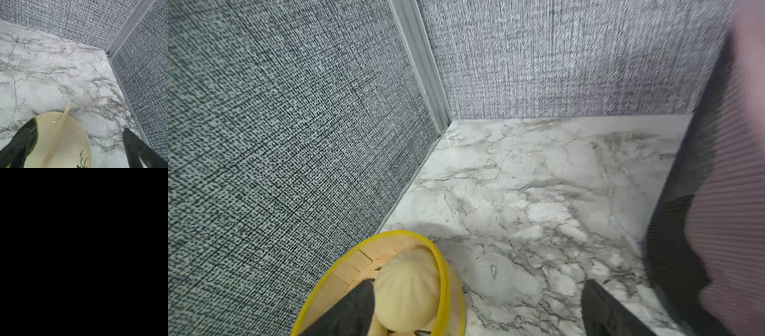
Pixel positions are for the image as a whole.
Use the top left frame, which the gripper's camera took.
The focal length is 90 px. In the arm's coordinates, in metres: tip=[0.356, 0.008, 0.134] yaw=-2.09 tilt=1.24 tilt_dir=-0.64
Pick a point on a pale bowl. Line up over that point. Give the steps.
Pale bowl: pixel (74, 139)
Spot straight below the gripper: (57, 154)
Gap right in the image ≈ 0.032 m
Gap up in the image ≈ 0.024 m
Image right, in the arm's axes = (cos(yaw), sin(yaw)) = (cos(-2.09), sin(-2.09)) = (-0.496, -0.868)
Image up, in the arm's axes = (-sin(yaw), cos(yaw)) = (0.868, -0.496)
Move = gap right × image right + gap up × image up = 0.032 × (-0.496, -0.868) + 0.024 × (0.868, -0.496) = (0.005, -0.040) m
New position = tip + move = (0.356, 0.008) + (0.005, -0.040) = (0.361, -0.032) m
Distance to move = √(0.005² + (-0.040)²) = 0.040 m
Already lined up (within 0.02 m)? 0.040 ≥ 0.02, so no
